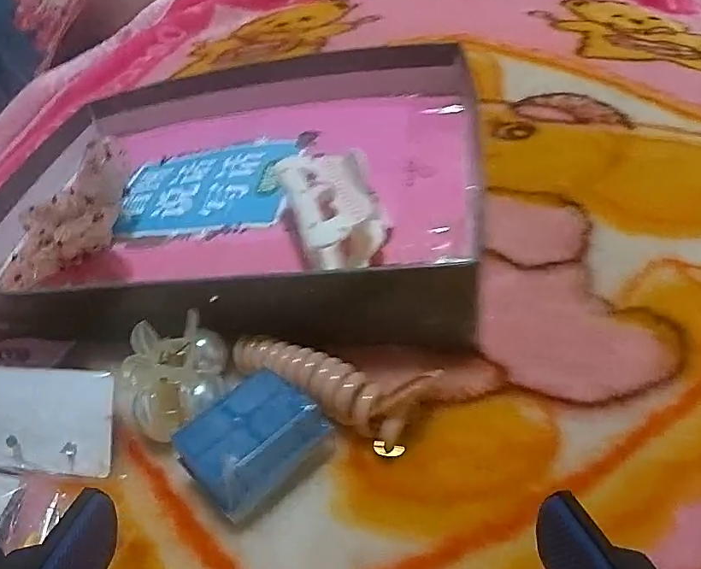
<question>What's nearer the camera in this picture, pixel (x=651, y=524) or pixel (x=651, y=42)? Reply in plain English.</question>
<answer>Pixel (x=651, y=524).</answer>
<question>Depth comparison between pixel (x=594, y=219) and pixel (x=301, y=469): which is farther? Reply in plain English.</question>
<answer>The farther one is pixel (x=594, y=219).</answer>
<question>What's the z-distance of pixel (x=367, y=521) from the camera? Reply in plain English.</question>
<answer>Estimated at 146 millimeters.</answer>
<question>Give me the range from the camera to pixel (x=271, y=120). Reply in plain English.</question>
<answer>About 353 millimeters.</answer>
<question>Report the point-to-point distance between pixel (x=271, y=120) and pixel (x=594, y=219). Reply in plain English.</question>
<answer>It comes to 225 millimeters.</answer>
